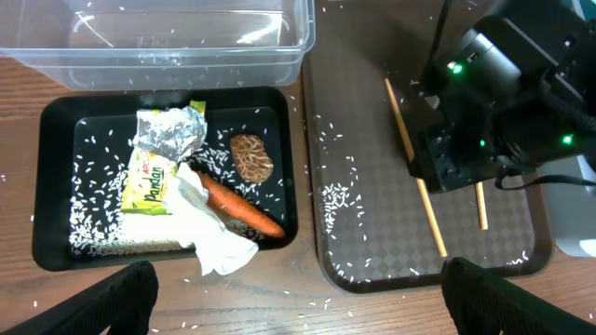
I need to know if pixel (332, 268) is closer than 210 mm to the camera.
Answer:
No.
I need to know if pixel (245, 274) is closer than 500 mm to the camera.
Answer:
Yes.
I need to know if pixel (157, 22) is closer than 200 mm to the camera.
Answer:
No.
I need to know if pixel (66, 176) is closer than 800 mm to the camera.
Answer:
Yes.
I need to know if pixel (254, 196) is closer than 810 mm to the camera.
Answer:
Yes.
